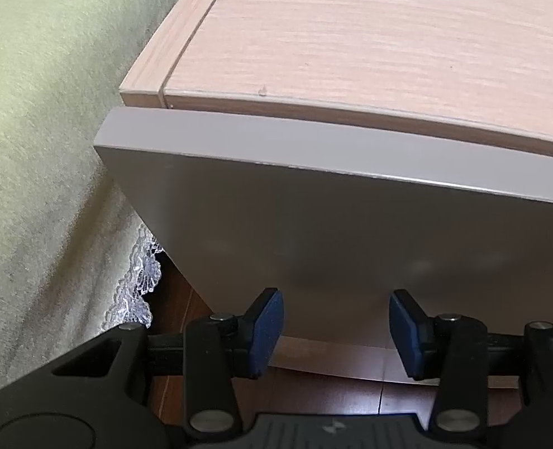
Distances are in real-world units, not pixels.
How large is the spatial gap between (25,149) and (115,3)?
0.588 feet

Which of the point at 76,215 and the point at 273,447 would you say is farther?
the point at 76,215

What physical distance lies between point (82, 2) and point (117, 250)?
0.817 ft

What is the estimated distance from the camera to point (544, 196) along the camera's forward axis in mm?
96

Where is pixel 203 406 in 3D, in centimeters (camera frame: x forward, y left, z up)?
(6.9, 1.3, -3.1)

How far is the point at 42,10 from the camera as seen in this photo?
1.085 feet

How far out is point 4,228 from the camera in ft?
0.851

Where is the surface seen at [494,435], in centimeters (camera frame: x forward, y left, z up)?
(5.4, -3.3, -3.4)

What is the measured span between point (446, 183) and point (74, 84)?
0.325m

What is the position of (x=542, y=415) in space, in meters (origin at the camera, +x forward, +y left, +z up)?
(0.053, -0.041, -0.032)

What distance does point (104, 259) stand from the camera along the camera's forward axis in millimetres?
392

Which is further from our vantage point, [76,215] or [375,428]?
[76,215]

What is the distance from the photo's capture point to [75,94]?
1.050ft

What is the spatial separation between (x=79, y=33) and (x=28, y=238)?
0.183 metres

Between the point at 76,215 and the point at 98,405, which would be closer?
the point at 98,405

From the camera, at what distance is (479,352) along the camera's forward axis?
7.8 centimetres

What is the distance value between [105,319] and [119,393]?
0.348 metres

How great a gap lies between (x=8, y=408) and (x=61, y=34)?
1.164 feet

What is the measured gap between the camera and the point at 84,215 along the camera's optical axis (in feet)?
1.144

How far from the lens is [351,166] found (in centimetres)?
10.8

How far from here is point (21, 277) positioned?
271 millimetres
